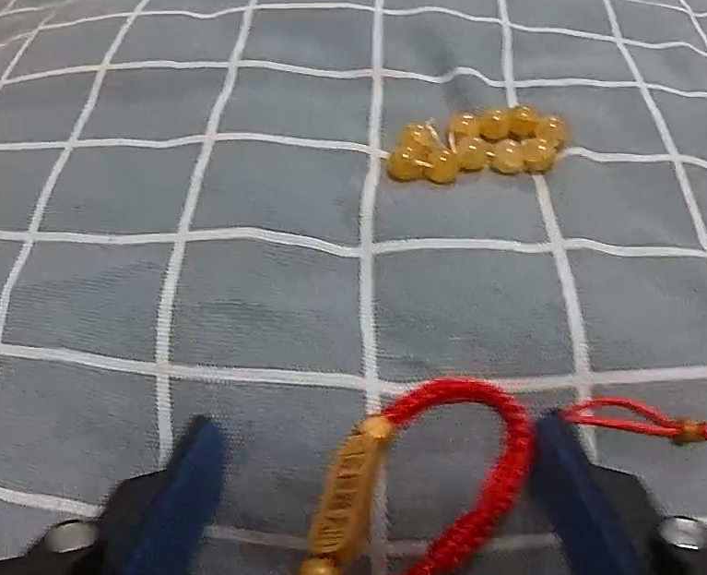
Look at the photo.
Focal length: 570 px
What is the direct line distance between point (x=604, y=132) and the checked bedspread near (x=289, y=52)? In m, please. 0.110 m
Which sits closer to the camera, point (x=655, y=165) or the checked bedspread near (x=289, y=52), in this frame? point (x=655, y=165)
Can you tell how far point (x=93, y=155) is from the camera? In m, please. 0.161 m
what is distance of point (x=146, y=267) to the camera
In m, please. 0.140 m
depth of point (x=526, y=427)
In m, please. 0.116 m
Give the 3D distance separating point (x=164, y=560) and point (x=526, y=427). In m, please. 0.078 m
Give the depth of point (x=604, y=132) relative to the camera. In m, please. 0.164 m
